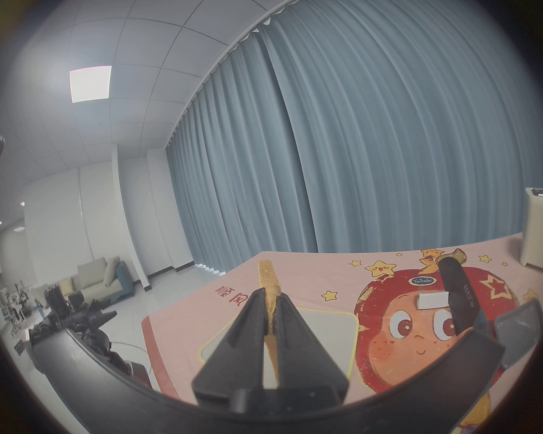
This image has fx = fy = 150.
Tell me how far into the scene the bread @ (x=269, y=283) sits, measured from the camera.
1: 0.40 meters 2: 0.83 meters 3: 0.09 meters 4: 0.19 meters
3
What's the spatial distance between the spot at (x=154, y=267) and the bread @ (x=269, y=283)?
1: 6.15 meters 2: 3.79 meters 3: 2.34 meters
2
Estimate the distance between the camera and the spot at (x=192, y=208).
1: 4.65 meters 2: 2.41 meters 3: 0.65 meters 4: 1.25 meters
2
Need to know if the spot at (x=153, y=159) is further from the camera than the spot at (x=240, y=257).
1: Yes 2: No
1
